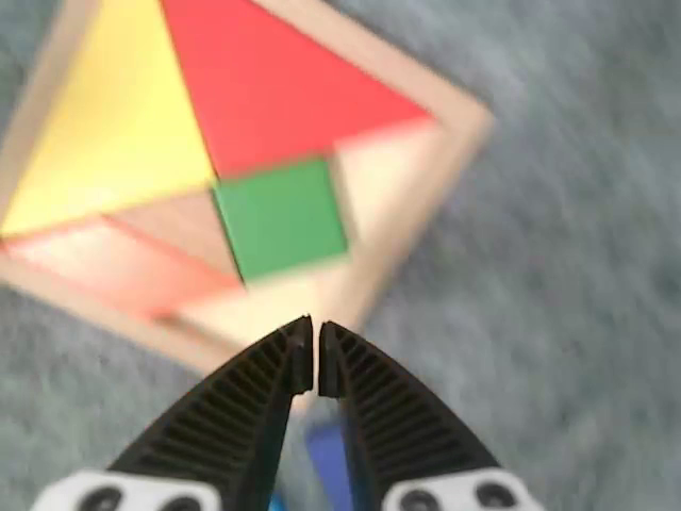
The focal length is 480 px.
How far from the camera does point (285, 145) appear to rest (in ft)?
0.48

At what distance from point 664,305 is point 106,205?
0.19 metres

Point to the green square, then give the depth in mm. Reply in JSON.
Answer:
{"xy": [283, 216], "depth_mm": 152}

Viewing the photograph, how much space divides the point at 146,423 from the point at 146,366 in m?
0.02

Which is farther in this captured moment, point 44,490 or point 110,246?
point 44,490

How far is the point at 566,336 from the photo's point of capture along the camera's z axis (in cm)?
17.6

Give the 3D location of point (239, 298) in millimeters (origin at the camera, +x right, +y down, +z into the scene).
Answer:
(-32, 17, 165)

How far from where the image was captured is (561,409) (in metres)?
0.18

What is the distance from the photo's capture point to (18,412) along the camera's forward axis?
17.3cm

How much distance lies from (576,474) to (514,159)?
0.13 m

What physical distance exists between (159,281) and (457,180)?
103 mm

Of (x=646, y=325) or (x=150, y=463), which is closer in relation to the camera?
(x=150, y=463)

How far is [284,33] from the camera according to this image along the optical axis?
138 millimetres

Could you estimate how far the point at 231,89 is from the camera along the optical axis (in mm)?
142

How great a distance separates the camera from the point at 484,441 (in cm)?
18.5

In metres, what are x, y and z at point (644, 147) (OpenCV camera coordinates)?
(0.101, -0.034, 0.159)

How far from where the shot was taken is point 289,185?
150mm

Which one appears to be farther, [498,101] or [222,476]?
[498,101]
